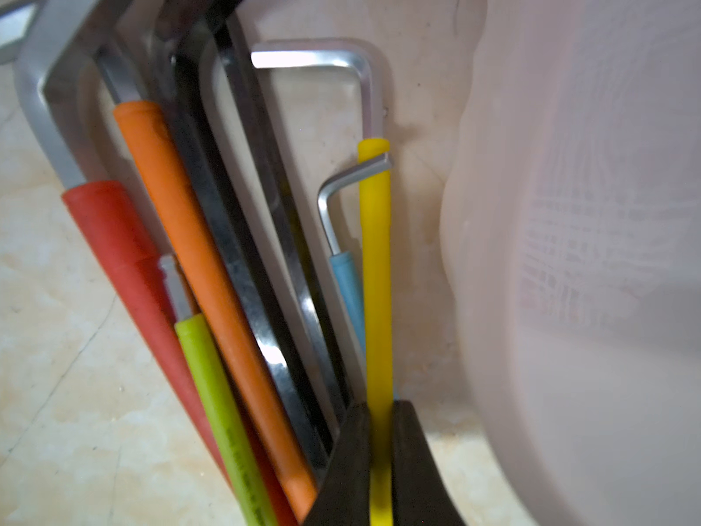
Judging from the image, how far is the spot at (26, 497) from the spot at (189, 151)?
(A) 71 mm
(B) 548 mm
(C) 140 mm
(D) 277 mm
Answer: C
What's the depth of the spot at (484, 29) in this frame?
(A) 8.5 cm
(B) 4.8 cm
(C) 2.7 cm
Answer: A
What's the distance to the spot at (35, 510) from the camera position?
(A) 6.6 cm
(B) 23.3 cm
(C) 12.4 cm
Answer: C
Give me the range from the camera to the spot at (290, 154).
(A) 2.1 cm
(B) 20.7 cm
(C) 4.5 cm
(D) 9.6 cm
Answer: D
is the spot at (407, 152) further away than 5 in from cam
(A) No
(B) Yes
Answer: A
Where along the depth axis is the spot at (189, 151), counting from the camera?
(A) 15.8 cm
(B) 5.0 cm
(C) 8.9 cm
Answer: C
